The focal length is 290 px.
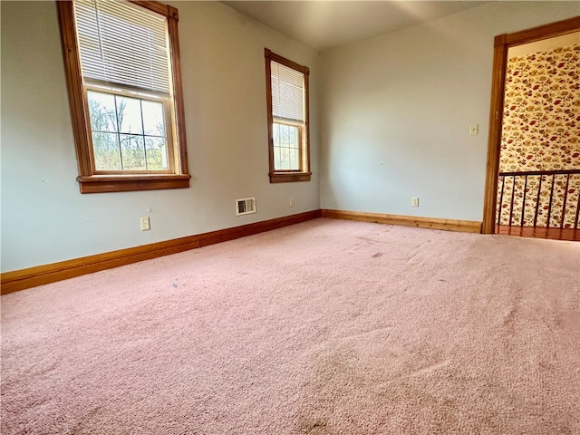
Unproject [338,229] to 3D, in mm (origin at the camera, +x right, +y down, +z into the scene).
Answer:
(609, 154, 3582)

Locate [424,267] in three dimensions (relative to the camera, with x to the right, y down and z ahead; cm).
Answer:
(102, 38, 216)

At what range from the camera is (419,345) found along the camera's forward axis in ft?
3.93

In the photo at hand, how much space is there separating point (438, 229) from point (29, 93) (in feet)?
13.1

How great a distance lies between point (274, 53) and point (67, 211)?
2811 mm

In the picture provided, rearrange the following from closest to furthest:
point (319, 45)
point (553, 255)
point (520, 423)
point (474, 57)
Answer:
point (520, 423), point (553, 255), point (474, 57), point (319, 45)

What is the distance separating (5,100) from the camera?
5.75 feet

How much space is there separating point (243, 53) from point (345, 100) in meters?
1.62

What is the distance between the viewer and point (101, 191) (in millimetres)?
2172

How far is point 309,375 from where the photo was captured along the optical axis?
3.38 ft

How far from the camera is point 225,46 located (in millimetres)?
2932

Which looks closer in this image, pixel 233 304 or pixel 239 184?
pixel 233 304

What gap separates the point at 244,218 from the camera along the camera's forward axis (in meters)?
3.29

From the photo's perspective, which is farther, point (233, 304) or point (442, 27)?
point (442, 27)

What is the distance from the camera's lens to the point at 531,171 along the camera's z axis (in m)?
4.16

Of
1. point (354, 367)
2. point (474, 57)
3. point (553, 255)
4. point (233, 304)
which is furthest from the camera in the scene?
point (474, 57)

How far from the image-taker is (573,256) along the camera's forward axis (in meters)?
2.38

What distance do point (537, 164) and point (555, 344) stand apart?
4.58 m

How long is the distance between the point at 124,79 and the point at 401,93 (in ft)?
10.0

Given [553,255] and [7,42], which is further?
[553,255]

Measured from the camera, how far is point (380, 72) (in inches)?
147

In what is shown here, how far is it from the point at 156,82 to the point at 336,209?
288cm

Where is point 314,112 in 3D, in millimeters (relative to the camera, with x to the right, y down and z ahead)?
(357, -1554, 4234)
